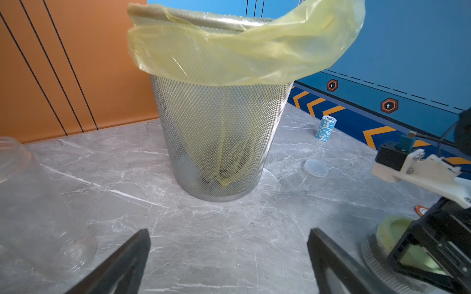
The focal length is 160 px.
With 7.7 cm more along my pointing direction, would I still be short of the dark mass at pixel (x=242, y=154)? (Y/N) Y
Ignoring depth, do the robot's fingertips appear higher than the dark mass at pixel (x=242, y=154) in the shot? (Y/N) N
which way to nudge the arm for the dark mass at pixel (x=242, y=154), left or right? right
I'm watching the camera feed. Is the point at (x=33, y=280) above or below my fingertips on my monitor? below
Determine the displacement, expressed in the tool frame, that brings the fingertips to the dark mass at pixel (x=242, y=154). right: 1.9 cm, down: 4.8 cm, forward: 17.0 cm
